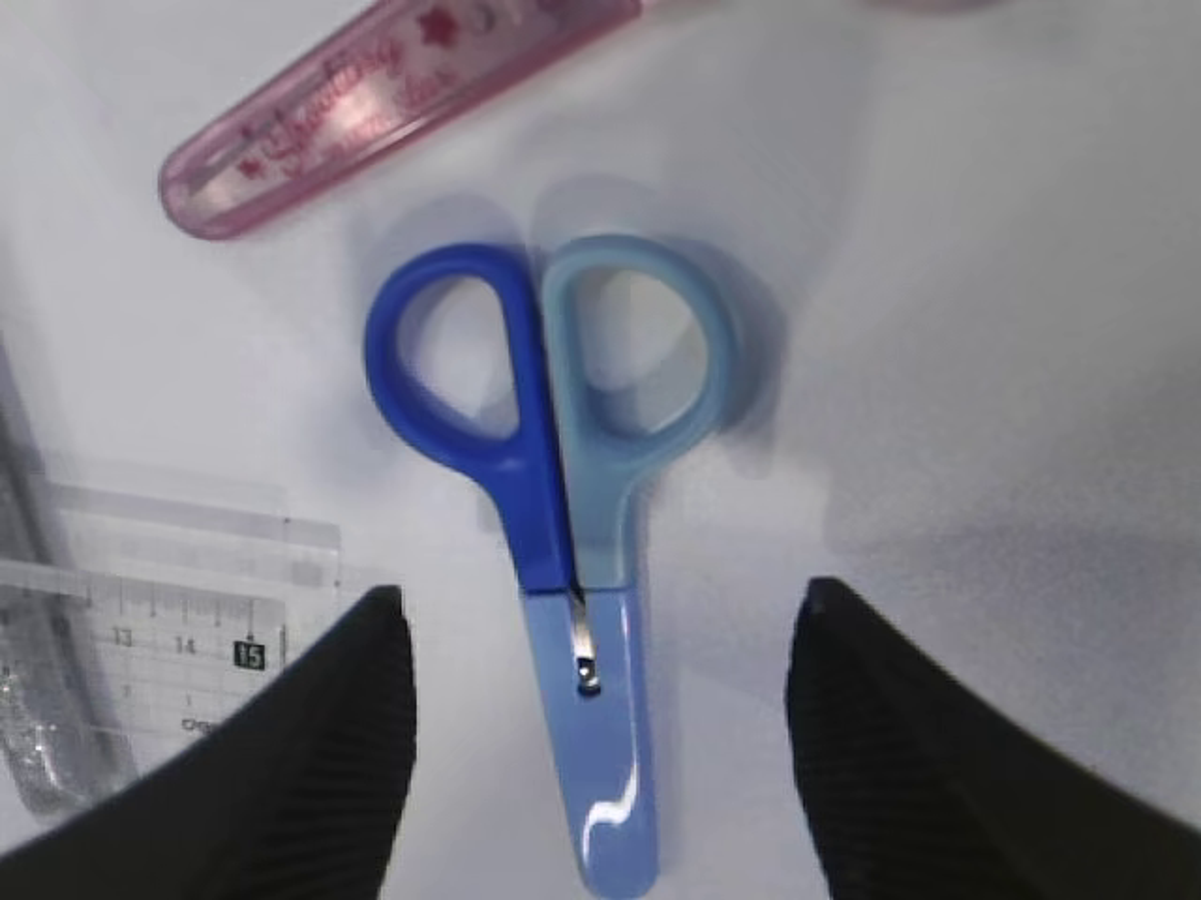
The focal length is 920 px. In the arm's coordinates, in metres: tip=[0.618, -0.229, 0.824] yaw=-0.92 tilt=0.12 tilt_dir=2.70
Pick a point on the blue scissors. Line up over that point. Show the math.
Blue scissors: at (565, 565)
Spot straight below the gripper: (606, 523)
Offset right in the picture ≈ -0.007 m
Offset up in the picture ≈ -0.009 m
Picture right, in the arm's axes = (cos(yaw), sin(yaw)) = (cos(-0.92), sin(-0.92)) = (0.606, -0.796)
Picture up, in the arm's axes = (-sin(yaw), cos(yaw)) = (0.796, 0.606)
Move = offset right × picture right + offset up × picture up = -0.007 × (0.606, -0.796) + (-0.009) × (0.796, 0.606) = (-0.011, 0.000) m
Goal = tip + move = (0.618, -0.229) + (-0.011, 0.000) = (0.607, -0.229) m
Length of the move = √((-0.011)² + 0.000²) = 0.011 m
Lined up already (within 0.02 m)? 0.011 < 0.02, so yes
